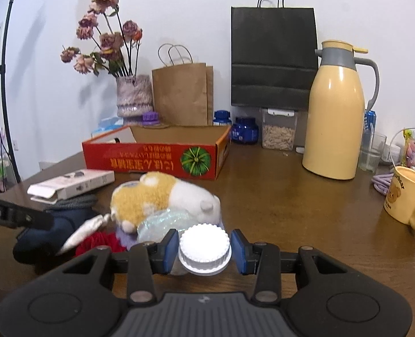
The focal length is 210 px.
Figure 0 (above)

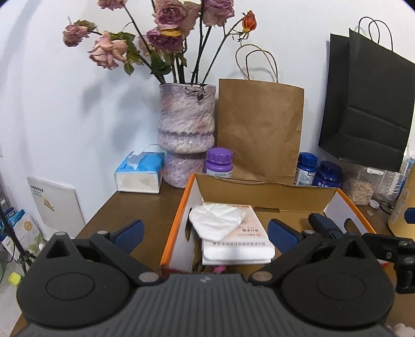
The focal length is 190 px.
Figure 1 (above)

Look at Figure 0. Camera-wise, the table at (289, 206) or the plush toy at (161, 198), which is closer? The plush toy sits closer.
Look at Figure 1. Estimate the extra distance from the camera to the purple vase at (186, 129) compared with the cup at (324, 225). The gap is 9.5 centimetres.
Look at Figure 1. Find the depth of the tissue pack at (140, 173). Estimated at 40.7 centimetres.
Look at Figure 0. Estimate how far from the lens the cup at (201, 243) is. The depth is 13.1 centimetres.
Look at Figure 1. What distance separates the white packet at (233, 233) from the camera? Looks like 26.5 centimetres.
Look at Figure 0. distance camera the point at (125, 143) That's 41.5 centimetres.
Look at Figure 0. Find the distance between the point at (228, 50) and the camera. Approximately 64.6 centimetres.
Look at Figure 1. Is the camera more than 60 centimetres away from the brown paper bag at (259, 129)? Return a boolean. False
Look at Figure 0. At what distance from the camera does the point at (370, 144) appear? It's about 44.3 centimetres away.
